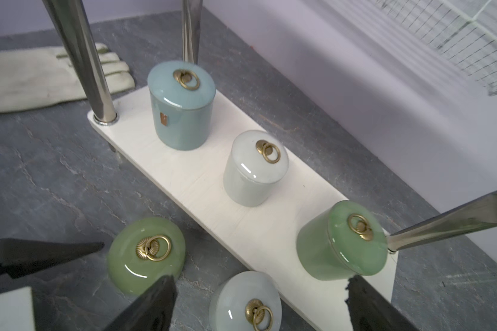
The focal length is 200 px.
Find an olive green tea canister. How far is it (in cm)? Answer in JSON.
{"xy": [342, 242], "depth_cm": 21.7}
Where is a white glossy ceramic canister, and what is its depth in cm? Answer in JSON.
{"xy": [258, 161], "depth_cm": 23.4}
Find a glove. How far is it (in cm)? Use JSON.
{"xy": [34, 76], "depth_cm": 33.7}
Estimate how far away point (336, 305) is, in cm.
27.2
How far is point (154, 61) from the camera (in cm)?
46.4
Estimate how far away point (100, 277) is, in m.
0.255
